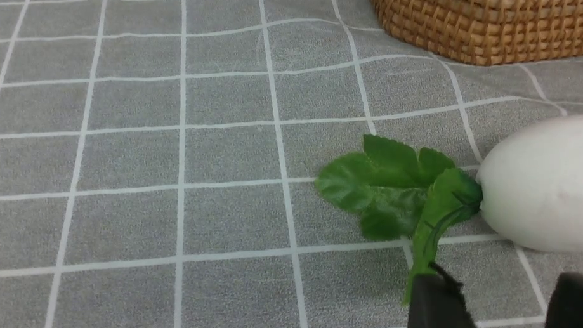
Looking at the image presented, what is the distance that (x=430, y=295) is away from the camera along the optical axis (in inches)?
3.99

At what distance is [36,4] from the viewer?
0.369 meters

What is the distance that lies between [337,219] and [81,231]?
4.46 inches

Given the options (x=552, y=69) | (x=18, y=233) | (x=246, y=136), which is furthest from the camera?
(x=552, y=69)

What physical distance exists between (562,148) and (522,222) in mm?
32

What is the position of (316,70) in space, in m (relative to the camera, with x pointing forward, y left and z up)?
(0.333, -0.014, 0.055)

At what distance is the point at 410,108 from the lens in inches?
12.26

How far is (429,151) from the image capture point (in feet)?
0.842

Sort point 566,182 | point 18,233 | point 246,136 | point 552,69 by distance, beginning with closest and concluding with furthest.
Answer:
point 566,182
point 18,233
point 246,136
point 552,69

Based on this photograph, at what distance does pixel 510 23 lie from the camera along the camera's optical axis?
322 mm

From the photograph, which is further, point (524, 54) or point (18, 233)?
point (524, 54)

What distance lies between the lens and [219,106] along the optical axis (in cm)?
30.9

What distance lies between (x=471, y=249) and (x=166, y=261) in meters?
0.131

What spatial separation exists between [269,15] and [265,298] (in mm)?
205

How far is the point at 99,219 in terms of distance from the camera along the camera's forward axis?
254 millimetres

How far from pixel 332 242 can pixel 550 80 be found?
175mm

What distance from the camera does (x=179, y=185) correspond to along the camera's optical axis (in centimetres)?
26.9

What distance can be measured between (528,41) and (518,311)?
17.0cm

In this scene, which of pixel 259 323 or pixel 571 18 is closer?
pixel 259 323

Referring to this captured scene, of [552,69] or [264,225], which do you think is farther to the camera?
[552,69]

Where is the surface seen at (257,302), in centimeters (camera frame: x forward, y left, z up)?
(22.9, 1.4, -5.6)

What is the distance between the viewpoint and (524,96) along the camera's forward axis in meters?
0.321

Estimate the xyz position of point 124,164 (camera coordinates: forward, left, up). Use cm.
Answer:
(27.7, 8.2, 0.0)
